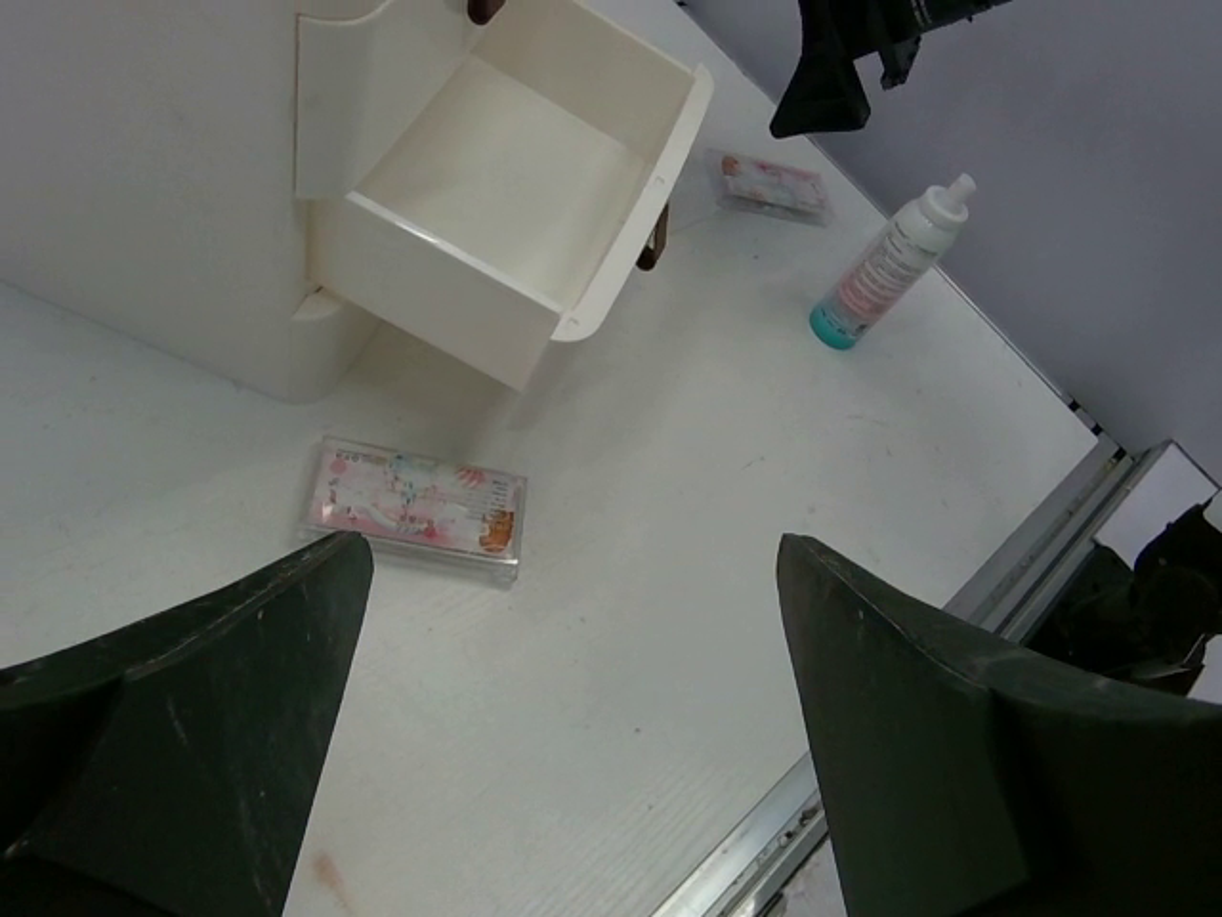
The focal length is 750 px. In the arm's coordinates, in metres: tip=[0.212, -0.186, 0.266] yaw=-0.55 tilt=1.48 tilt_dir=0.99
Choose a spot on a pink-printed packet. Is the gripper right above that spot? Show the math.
Pink-printed packet: pixel (422, 507)
Spot straight below the gripper: (398, 783)
Error right in the image ≈ -0.010 m (measured parallel to the ground, though from here the point appears right of the landing spot)
Error up in the image ≈ 0.136 m
Image right, in the arm's axes = (cos(yaw), sin(yaw)) = (cos(-0.55), sin(-0.55)) = (0.853, -0.523)
Image up, in the arm's axes = (-sin(yaw), cos(yaw)) = (0.523, 0.853)
Move = error right · image right + error up · image up = -0.010 · (0.853, -0.523) + 0.136 · (0.523, 0.853) = (0.063, 0.121) m
New position = tip + move = (0.212, -0.186) + (0.063, 0.121) = (0.275, -0.065) m
Distance to move = √(0.063² + 0.121²) = 0.136 m
Lined up (within 0.02 m)? 0.136 ≥ 0.02, so no
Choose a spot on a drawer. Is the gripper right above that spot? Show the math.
Drawer: pixel (499, 228)
Spot straight below the gripper: (398, 783)
Error right in the image ≈ 0.000 m
Error up in the image ≈ 0.279 m
Image right, in the arm's axes = (cos(yaw), sin(yaw)) = (cos(-0.55), sin(-0.55)) = (0.853, -0.523)
Image up, in the arm's axes = (-sin(yaw), cos(yaw)) = (0.523, 0.853)
Move = error right · image right + error up · image up = 0.000 · (0.853, -0.523) + 0.279 · (0.523, 0.853) = (0.146, 0.238) m
New position = tip + move = (0.212, -0.186) + (0.146, 0.238) = (0.358, 0.052) m
Distance to move = √(0.146² + 0.238²) = 0.279 m
Lined up (within 0.02 m)? 0.279 ≥ 0.02, so no
